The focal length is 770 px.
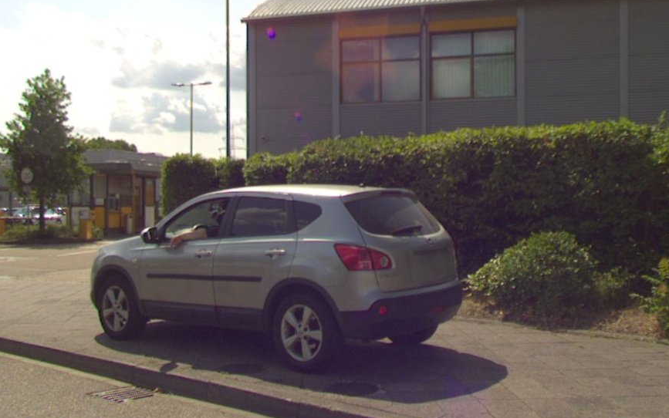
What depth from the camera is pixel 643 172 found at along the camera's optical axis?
10.1 m

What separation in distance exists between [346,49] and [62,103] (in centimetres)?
1405

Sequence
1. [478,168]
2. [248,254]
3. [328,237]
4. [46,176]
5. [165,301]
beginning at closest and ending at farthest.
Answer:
1. [328,237]
2. [248,254]
3. [165,301]
4. [478,168]
5. [46,176]

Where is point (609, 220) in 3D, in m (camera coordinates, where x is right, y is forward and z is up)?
(4.02, 11.36, -0.16)

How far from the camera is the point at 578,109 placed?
2158 cm

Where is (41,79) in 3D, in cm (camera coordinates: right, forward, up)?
(-1226, 3192, 530)

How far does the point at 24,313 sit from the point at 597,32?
17070mm

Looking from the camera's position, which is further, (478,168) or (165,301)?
(478,168)

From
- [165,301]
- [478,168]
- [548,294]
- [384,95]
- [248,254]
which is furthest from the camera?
[384,95]

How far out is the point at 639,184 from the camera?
1102 cm

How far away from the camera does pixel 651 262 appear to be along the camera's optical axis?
1022 centimetres

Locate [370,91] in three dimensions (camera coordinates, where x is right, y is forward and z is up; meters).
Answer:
(1.34, 28.53, 4.25)

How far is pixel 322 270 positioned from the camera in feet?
20.7

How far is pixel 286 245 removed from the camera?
6.56 m

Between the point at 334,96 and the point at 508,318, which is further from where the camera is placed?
the point at 334,96

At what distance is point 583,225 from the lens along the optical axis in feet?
35.1

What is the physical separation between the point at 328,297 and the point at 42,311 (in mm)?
5817

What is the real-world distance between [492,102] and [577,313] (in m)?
14.2

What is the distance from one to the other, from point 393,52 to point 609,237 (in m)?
13.1

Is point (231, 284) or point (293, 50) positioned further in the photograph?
point (293, 50)

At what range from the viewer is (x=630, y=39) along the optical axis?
21240 millimetres

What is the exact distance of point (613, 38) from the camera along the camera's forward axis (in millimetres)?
21347

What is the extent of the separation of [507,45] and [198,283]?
17422 millimetres
